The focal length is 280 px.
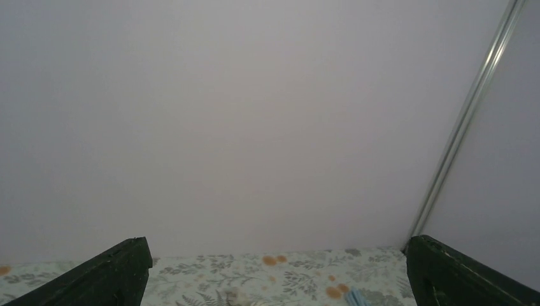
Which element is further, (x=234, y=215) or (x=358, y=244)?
(x=358, y=244)

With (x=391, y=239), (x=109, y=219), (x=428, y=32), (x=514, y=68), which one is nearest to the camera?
(x=109, y=219)

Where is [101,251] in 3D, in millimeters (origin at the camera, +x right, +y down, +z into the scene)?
(-379, 222, 610)

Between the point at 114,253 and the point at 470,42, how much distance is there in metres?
0.952

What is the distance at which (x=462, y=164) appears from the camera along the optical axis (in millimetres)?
848

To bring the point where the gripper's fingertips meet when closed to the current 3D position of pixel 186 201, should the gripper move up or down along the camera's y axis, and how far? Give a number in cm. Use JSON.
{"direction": "down", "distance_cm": 8.0}

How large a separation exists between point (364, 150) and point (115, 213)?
0.632 meters

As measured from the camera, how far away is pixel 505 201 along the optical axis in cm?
73.5

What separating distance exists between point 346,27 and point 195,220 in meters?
0.564

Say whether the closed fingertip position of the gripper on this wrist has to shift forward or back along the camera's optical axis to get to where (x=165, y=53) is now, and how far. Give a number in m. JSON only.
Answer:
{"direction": "forward", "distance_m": 0.414}

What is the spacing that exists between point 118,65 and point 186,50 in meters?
0.123

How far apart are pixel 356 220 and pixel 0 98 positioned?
0.870 meters

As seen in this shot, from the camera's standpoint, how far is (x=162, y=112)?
1.790 ft

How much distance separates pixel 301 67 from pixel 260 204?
348 mm

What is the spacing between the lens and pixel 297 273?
0.726m

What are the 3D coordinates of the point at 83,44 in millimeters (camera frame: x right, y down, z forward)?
(-318, -182, 463)

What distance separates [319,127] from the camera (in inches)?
26.89

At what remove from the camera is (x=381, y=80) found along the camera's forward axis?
694mm

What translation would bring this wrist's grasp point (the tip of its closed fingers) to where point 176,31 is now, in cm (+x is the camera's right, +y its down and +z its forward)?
(-17.5, -25.5, 40.6)

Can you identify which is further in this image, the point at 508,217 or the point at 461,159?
the point at 461,159

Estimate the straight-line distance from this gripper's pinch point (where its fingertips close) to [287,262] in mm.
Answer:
716

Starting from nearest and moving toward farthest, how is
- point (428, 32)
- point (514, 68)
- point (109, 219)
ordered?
1. point (109, 219)
2. point (428, 32)
3. point (514, 68)

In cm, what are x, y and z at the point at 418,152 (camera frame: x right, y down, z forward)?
(45.0, 0.0, 83.5)

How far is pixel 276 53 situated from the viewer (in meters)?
0.577

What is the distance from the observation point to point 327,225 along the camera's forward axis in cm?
81.8

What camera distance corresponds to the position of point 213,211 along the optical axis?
2.201ft

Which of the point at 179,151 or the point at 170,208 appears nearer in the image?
the point at 179,151
